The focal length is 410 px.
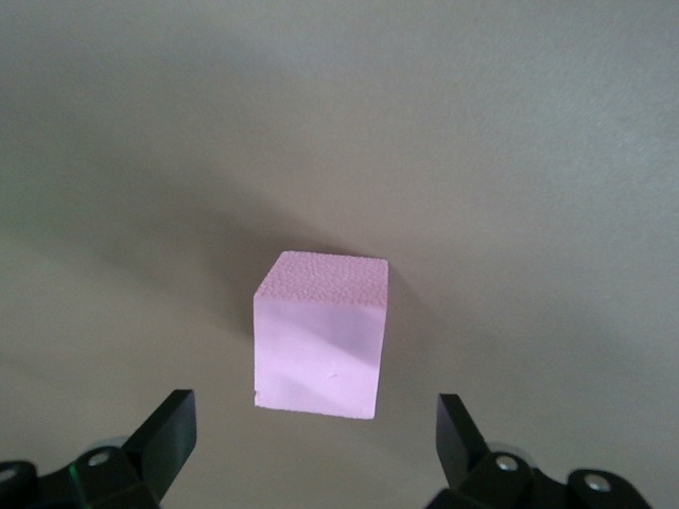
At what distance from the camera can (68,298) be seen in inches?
10.41

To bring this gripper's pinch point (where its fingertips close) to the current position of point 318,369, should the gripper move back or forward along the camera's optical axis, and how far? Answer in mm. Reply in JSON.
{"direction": "forward", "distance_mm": 24}

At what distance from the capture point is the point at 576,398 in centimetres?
25.0

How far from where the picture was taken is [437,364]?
25.2 centimetres

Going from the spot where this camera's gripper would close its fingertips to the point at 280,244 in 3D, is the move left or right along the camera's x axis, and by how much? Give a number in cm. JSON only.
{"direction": "left", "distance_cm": 2.5}

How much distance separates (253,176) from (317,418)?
0.545 ft

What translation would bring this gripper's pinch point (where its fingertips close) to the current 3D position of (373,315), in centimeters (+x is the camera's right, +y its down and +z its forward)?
(2.4, -3.8, 1.1)

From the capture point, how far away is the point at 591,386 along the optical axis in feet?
0.809

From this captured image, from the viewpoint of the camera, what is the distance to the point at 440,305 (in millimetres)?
237

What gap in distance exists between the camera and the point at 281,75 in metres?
0.201

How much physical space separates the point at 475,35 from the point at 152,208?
0.191 m

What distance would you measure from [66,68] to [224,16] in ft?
0.294

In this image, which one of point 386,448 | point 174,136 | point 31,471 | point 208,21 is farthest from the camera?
point 386,448

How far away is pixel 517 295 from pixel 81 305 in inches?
10.65

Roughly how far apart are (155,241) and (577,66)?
0.780 feet

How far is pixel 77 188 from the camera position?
0.235m

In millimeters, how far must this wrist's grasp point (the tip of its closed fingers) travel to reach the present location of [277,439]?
146

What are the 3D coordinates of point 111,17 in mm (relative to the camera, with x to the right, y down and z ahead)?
(-113, -118, 199)

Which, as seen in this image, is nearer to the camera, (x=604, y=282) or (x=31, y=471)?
(x=31, y=471)

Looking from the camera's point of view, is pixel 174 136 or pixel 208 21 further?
pixel 174 136

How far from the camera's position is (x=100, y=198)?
9.28 inches

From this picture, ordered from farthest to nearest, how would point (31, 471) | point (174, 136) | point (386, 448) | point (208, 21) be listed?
point (386, 448), point (174, 136), point (208, 21), point (31, 471)

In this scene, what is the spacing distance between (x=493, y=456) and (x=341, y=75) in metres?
0.172

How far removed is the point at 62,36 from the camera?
0.673ft

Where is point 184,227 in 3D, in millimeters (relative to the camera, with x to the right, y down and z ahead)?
(-92, -18, 237)

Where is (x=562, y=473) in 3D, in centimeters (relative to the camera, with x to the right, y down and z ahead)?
(14.8, 14.4, 27.3)
